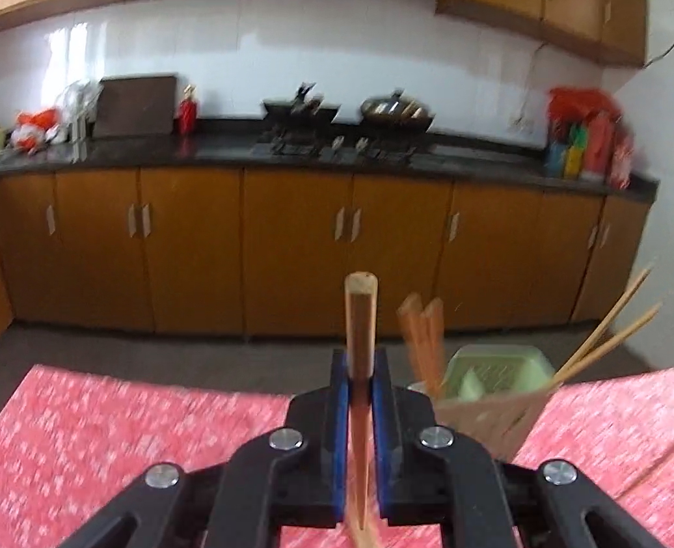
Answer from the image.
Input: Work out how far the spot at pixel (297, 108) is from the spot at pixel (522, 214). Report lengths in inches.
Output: about 38.1 in
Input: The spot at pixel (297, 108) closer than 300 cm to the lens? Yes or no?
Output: yes
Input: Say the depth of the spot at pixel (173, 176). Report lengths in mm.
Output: about 1256 mm
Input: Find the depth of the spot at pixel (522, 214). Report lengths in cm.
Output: about 147.6 cm
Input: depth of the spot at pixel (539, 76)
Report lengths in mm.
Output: about 1763 mm
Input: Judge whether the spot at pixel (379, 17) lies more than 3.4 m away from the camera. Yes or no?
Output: no
